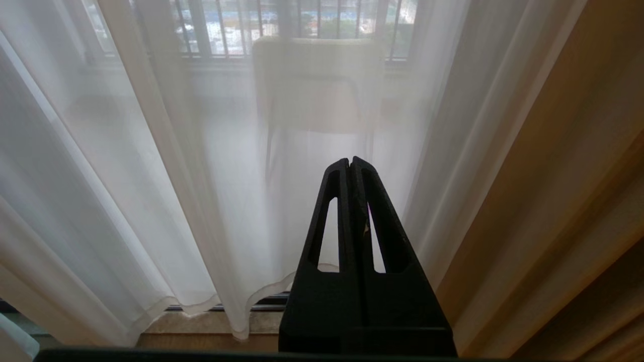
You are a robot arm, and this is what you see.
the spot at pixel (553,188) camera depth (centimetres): 41
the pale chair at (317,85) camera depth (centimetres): 51
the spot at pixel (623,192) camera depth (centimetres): 34
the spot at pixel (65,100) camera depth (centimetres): 53
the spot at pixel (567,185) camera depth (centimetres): 39
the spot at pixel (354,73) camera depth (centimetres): 50
